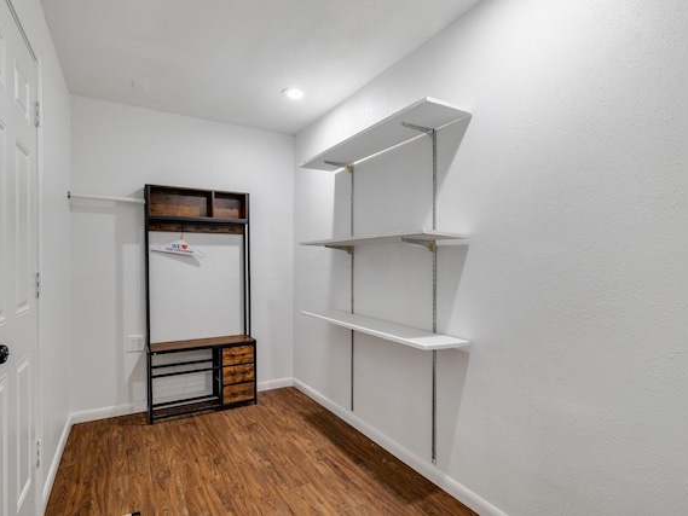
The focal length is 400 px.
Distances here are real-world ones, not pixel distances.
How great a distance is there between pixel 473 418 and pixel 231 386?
2.14 meters

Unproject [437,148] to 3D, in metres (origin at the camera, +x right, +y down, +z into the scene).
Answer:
(0.53, -0.62, 2.27)

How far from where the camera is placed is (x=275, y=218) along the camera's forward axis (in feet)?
12.9

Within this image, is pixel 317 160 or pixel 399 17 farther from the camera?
pixel 317 160

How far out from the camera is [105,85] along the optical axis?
9.70 ft

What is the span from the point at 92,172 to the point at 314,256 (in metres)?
1.91

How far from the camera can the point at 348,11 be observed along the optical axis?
2092mm

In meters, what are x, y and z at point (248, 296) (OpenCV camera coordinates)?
(-0.88, 0.36, 3.69)

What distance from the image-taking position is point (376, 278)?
2795 mm

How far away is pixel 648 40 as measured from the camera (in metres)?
1.38

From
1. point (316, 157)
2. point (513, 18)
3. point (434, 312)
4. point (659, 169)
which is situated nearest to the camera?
point (659, 169)

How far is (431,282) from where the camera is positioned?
231cm

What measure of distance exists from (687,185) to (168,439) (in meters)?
3.20

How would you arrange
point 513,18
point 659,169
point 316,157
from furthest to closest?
point 316,157, point 513,18, point 659,169

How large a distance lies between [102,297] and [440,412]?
2.71 m

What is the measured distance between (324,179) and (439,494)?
7.97 feet

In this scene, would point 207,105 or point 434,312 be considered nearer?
point 434,312

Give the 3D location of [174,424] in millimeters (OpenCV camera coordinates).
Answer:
(-1306, 1287, 3099)

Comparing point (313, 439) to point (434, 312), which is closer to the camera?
point (434, 312)

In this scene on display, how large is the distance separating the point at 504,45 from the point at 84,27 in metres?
2.26

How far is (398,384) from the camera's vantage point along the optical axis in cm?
258

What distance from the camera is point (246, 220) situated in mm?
3554

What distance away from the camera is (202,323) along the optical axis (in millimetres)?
3576
